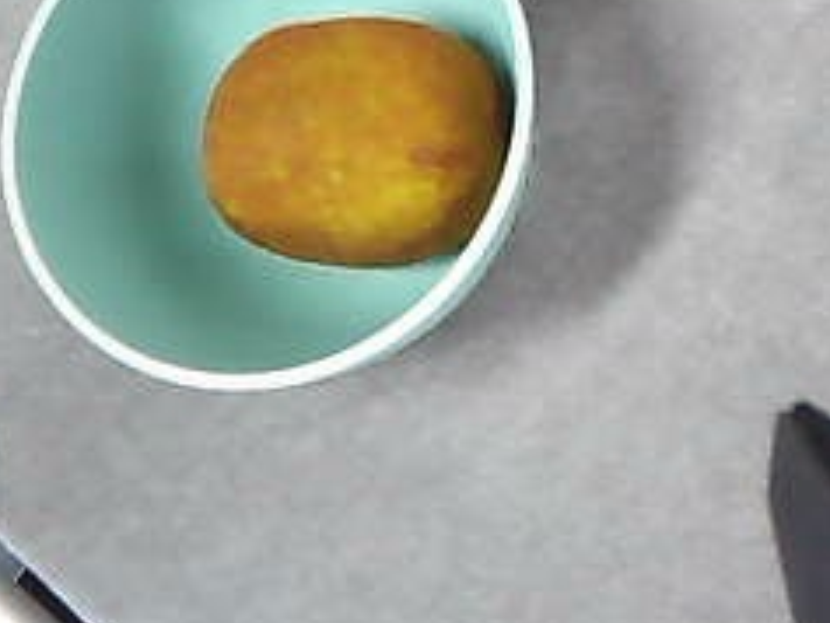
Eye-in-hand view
The span of the round brownish-orange fruit from edge to edge is 2.6 inches.
